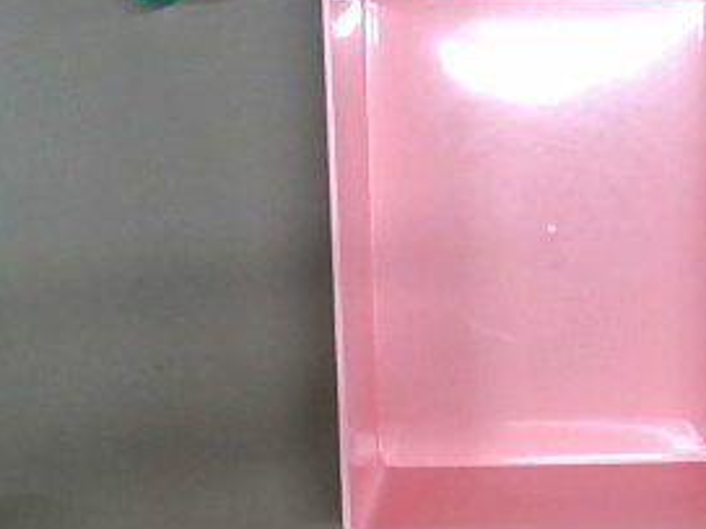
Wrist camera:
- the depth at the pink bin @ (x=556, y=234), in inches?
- 24.1 inches.
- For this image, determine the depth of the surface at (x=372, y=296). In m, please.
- 0.630 meters.
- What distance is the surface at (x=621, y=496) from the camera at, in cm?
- 58.8 centimeters.
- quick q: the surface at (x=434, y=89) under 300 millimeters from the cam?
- No.
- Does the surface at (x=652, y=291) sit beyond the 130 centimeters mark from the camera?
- No.
